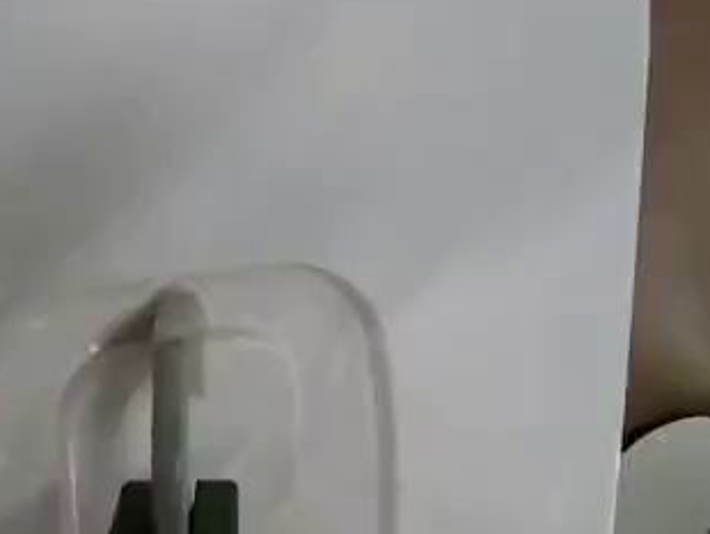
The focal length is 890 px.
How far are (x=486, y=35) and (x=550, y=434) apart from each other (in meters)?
0.09

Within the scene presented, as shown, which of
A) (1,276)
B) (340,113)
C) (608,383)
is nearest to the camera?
(1,276)

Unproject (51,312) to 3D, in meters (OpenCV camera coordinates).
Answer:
(-0.054, 0.008, 0.153)

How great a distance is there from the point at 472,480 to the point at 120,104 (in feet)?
0.39

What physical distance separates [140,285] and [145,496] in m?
0.04

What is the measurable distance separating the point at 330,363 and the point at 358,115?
0.05m

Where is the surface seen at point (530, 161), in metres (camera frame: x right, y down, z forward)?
(0.036, -0.022, 0.189)

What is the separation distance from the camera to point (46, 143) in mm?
142

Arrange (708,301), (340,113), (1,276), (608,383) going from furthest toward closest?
(708,301), (608,383), (340,113), (1,276)

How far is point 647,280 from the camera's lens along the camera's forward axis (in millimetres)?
538

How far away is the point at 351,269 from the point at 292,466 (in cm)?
4.3

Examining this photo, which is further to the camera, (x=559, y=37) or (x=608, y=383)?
(x=608, y=383)

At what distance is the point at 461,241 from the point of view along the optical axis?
0.615 ft

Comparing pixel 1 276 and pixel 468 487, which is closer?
pixel 1 276

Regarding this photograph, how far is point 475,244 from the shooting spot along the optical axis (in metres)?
0.19

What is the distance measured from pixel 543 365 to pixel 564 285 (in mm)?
19

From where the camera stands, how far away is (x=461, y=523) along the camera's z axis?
0.690 ft

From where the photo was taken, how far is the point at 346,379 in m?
0.19

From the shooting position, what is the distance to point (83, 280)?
154 mm

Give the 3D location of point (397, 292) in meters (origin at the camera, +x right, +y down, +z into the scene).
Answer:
(0.008, 0.005, 0.184)

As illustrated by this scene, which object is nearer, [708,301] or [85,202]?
[85,202]

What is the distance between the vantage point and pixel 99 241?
152mm

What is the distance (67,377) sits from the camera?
15.8 cm
